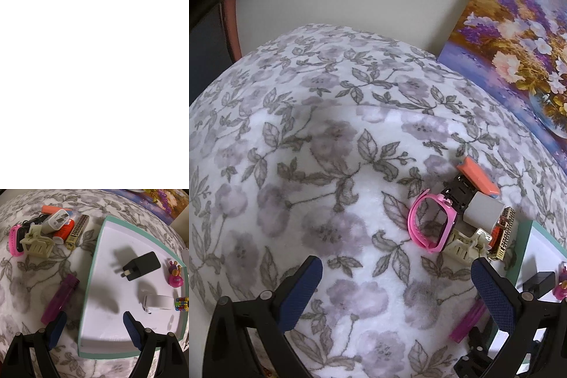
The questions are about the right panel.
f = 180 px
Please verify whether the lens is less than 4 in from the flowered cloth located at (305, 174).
No

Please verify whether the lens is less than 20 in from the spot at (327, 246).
Yes

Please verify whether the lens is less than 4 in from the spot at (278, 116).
No

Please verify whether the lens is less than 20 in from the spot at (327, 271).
Yes

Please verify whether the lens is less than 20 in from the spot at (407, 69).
Yes

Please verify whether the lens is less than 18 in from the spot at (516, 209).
Yes

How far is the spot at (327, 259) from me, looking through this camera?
6.9 in

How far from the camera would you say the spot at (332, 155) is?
8.6 in

